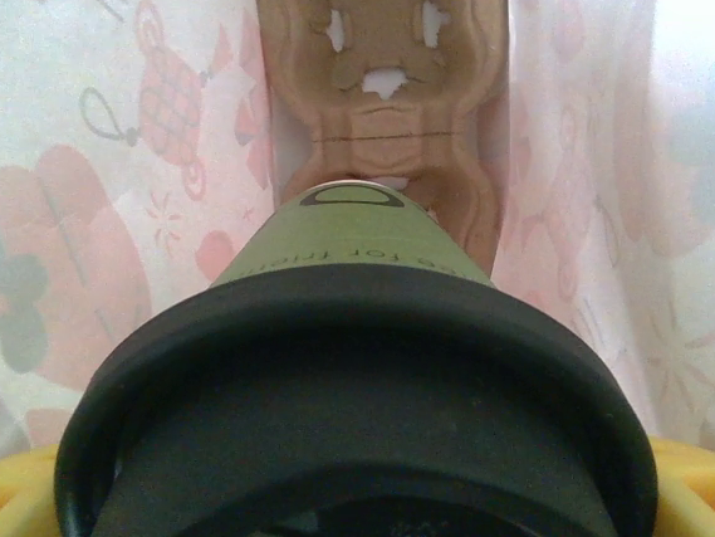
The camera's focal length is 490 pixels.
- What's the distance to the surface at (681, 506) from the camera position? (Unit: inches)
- roughly 2.5 in
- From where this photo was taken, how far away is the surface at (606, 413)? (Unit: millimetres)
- roughly 62 mm
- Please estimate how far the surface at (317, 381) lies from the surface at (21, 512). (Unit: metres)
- roughly 0.043 m
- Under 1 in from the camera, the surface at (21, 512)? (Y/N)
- N
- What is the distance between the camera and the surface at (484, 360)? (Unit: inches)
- roughly 2.4 in
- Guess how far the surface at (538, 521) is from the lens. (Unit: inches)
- roughly 2.1 in
